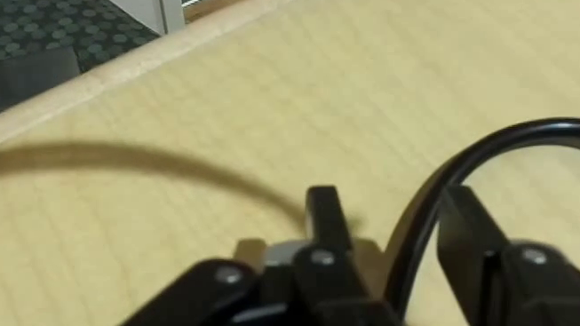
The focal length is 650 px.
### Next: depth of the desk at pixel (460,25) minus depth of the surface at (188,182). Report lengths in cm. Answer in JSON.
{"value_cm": 5.0}

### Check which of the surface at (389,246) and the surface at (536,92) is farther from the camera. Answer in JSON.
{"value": "surface at (536,92)"}

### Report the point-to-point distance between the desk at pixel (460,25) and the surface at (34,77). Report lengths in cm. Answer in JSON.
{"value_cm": 47.5}

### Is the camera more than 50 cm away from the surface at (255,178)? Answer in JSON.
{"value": false}

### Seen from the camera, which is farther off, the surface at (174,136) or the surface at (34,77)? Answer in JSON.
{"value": "surface at (34,77)"}

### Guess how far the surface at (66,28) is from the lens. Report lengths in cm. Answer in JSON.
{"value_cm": 67.8}

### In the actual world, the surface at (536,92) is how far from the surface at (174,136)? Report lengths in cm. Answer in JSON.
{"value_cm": 13.7}

